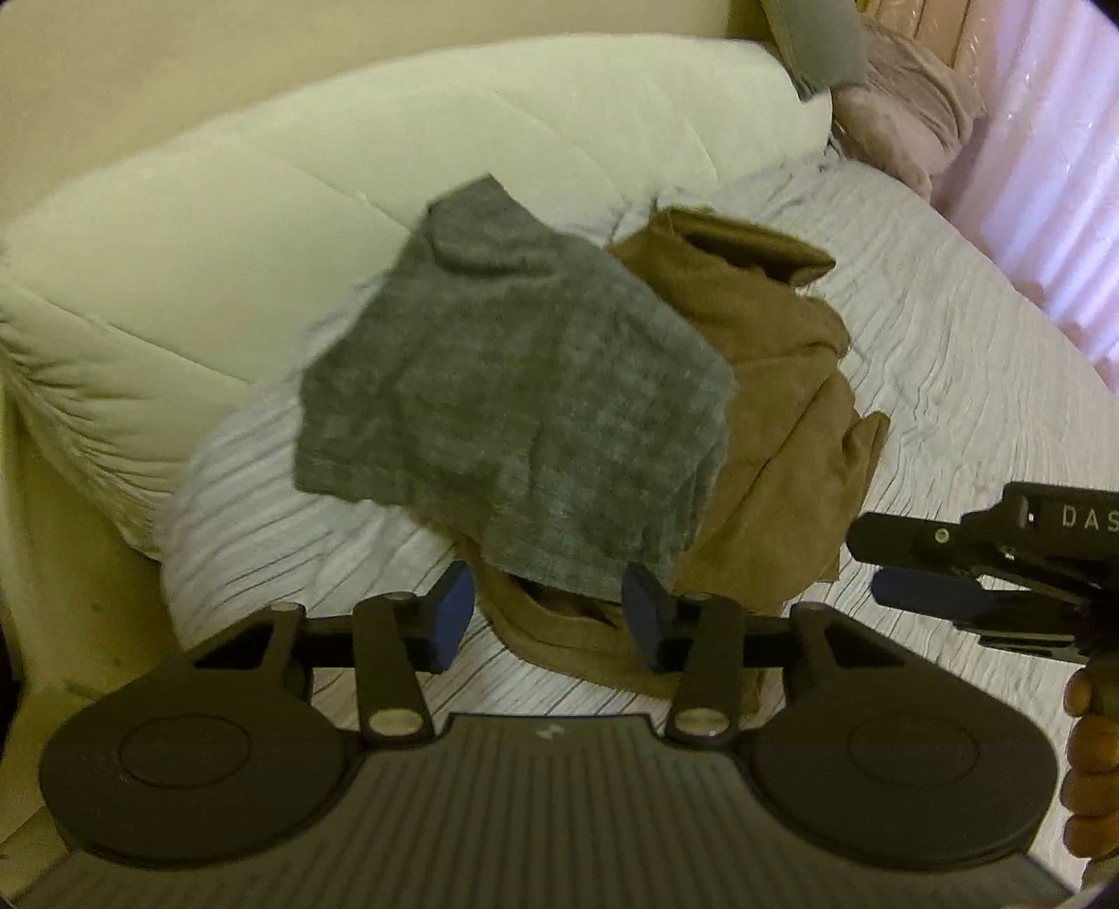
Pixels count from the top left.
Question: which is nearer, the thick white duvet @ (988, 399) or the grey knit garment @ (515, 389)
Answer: grey knit garment

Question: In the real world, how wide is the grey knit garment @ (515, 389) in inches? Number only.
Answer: 7.8

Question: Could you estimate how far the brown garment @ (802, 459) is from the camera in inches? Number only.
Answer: 13.2

